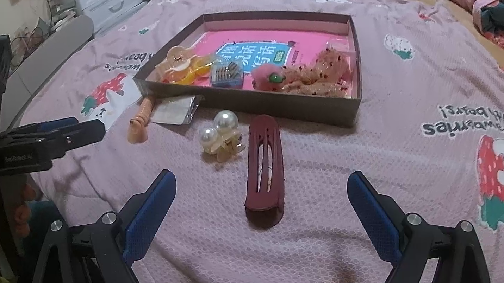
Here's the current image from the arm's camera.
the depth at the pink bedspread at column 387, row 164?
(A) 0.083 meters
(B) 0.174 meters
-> (B) 0.174 meters
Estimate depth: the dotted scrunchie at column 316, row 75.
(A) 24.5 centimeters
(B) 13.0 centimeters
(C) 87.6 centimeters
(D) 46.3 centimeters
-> (A) 24.5 centimeters
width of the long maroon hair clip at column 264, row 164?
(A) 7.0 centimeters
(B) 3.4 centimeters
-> (B) 3.4 centimeters
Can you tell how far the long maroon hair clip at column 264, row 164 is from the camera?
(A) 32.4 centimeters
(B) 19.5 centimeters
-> (B) 19.5 centimeters
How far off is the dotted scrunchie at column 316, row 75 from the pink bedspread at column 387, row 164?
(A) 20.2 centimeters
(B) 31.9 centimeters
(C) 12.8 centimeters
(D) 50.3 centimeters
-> (C) 12.8 centimeters
